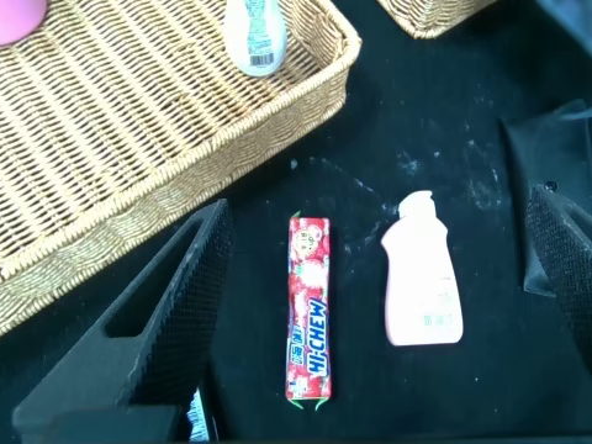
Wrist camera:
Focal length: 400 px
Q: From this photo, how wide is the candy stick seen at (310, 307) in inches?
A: Best guess: 1.1 inches.
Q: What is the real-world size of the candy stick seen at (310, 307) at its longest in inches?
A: Around 4.9 inches long.
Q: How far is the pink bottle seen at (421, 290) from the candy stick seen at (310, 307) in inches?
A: Best guess: 3.1 inches.
